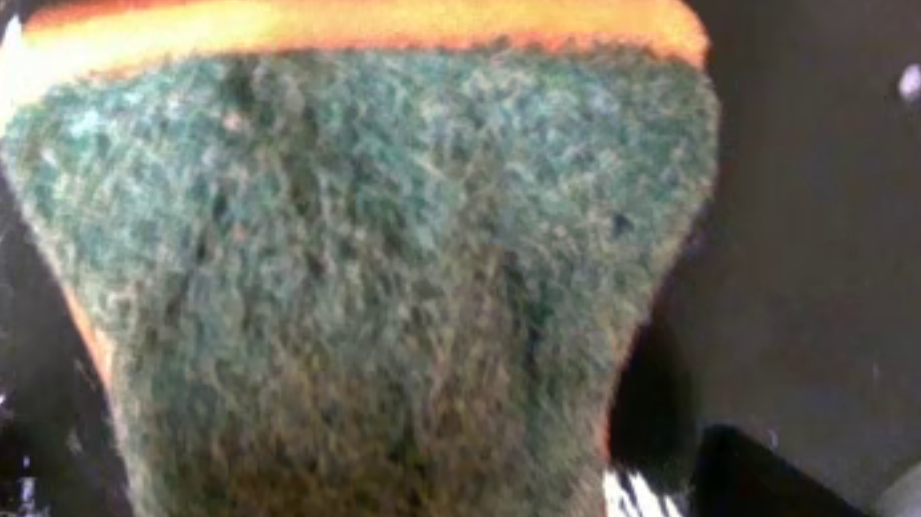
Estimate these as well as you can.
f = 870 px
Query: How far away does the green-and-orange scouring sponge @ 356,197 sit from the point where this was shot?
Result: 74mm
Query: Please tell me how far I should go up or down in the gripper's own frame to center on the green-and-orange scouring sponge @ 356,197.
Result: up: 38mm
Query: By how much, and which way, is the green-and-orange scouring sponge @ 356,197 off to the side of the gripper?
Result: right: 1mm
